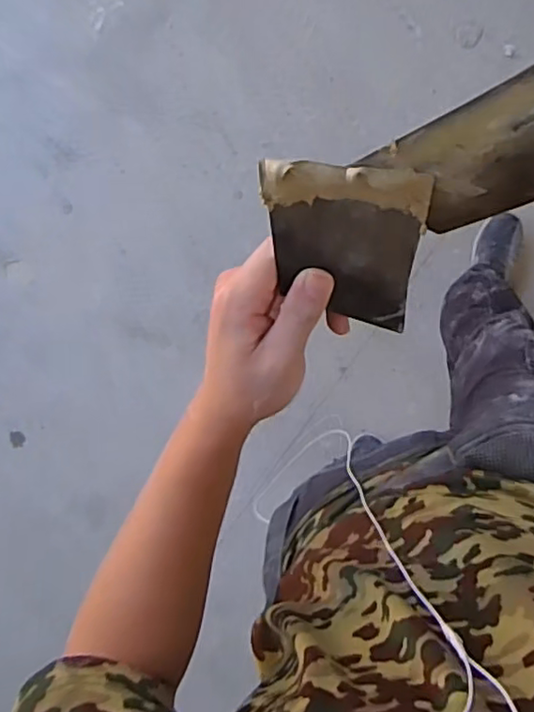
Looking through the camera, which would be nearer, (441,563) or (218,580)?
(441,563)

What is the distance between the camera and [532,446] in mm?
543

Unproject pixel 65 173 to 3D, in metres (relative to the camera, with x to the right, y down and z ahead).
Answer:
(-0.475, -0.431, 1.515)

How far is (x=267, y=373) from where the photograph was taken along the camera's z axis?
367 millimetres

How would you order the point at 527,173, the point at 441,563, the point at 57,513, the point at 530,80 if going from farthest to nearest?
the point at 57,513, the point at 441,563, the point at 527,173, the point at 530,80

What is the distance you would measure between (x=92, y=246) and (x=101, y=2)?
540 mm

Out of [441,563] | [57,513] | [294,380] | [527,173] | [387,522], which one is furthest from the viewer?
[57,513]

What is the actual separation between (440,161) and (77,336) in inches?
55.83

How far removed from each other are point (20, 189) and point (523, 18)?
1.165m

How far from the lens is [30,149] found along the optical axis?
1509mm

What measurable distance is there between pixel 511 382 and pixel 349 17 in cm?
94.9

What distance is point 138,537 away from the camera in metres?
0.429

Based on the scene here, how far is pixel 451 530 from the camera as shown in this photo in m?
0.446

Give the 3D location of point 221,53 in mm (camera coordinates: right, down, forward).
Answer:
(-101, -668, 1411)

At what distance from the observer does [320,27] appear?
4.456ft

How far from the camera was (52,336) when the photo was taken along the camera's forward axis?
1568 mm

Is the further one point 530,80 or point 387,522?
point 387,522

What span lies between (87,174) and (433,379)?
36.70 inches

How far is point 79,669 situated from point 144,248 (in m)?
1.209

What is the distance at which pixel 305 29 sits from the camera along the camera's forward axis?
1.367 m

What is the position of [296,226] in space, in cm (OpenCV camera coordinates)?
(1.5, -6.5, 31.9)

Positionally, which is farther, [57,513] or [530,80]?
[57,513]

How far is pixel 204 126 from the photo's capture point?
144.7cm
